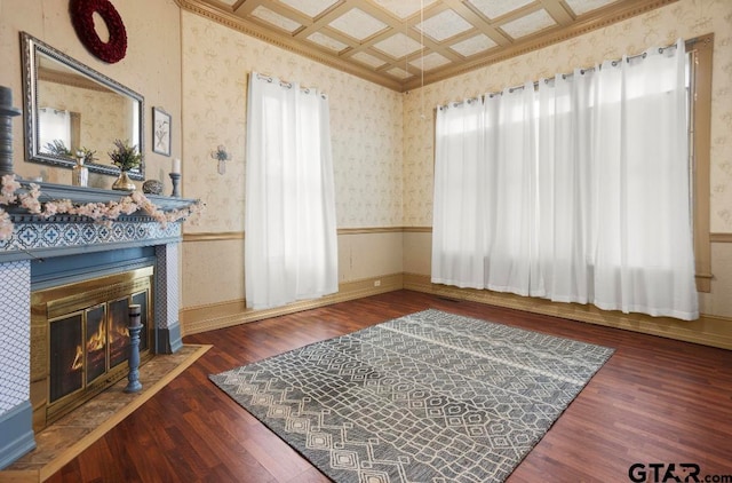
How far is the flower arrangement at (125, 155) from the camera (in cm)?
256.4
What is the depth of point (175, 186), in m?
2.975
